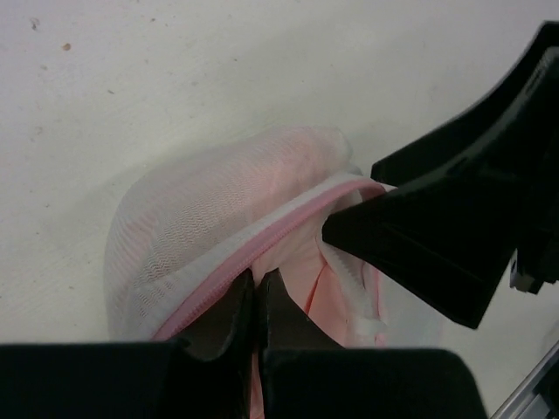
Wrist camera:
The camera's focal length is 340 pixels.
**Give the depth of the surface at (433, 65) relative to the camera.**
358 mm

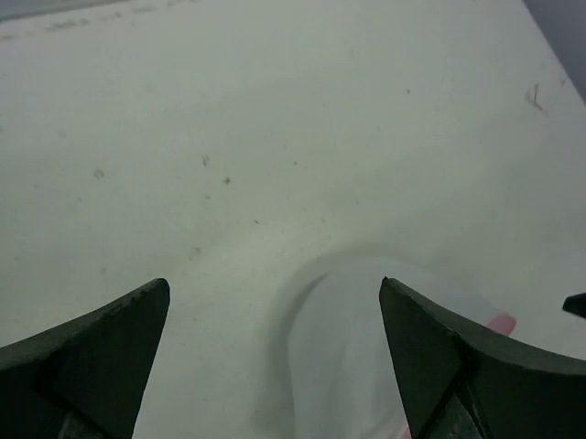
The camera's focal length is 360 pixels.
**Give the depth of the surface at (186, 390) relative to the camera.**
288 mm

